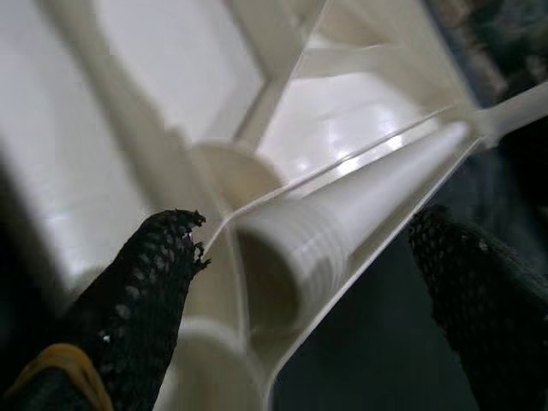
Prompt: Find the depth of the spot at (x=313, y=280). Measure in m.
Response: 0.106

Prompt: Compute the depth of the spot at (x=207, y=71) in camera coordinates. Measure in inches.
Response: 6.8

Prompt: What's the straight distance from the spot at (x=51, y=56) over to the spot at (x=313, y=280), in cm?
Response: 11.9

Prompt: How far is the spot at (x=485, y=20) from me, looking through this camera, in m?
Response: 0.882

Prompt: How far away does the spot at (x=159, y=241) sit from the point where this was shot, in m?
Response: 0.076

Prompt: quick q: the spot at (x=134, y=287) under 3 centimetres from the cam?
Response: nope

